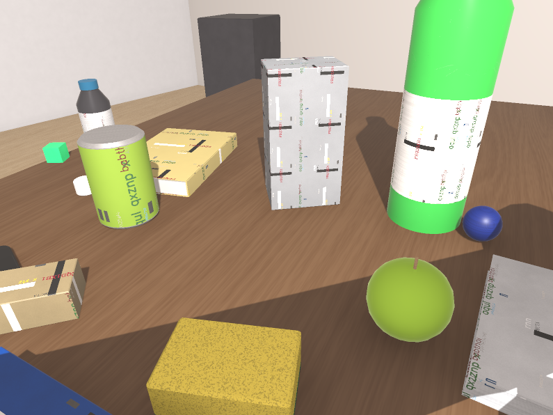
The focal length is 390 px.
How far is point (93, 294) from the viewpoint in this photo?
380 mm

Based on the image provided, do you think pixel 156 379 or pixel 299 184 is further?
pixel 299 184

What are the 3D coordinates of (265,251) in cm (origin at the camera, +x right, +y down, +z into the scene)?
(-1.2, 4.8, 43.5)

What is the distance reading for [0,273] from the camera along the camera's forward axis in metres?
0.358

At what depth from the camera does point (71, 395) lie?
245 mm

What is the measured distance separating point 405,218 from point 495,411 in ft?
0.758

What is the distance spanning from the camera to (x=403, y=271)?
0.304m

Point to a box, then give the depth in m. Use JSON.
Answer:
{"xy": [304, 129], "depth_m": 0.463}

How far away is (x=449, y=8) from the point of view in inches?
13.75

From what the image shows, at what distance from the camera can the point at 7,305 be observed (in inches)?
12.82

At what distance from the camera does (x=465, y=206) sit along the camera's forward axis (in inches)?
20.10

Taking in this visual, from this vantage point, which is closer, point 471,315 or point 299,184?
point 471,315

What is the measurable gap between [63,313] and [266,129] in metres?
0.299

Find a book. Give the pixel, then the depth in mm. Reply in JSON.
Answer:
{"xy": [186, 158], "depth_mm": 605}

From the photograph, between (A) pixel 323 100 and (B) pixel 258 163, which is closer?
(A) pixel 323 100

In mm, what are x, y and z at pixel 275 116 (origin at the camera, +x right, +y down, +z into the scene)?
(-2, -104, 450)

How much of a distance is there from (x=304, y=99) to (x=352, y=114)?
1.482 feet

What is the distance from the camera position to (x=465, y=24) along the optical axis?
13.71 inches

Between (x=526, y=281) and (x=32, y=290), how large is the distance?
1.423ft

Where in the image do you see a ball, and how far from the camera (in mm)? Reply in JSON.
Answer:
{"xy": [482, 223], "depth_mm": 420}

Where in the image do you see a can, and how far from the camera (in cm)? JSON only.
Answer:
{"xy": [119, 175], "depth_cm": 44.2}
